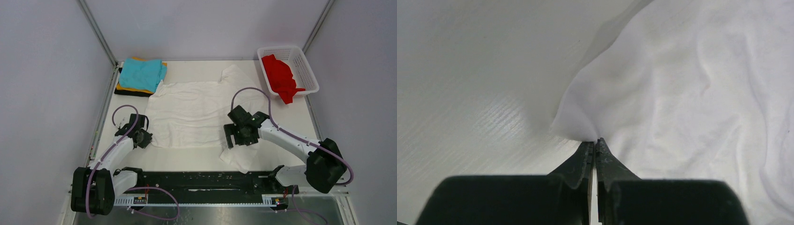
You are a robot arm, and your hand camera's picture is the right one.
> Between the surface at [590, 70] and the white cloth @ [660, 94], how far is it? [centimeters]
6 centimeters
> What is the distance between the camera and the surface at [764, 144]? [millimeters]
219 millimeters
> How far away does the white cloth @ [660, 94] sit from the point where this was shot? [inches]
6 inches
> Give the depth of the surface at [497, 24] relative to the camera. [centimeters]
11 centimeters
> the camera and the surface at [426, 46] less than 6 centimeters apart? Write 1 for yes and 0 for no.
0
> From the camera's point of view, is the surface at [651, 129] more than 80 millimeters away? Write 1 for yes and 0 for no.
1
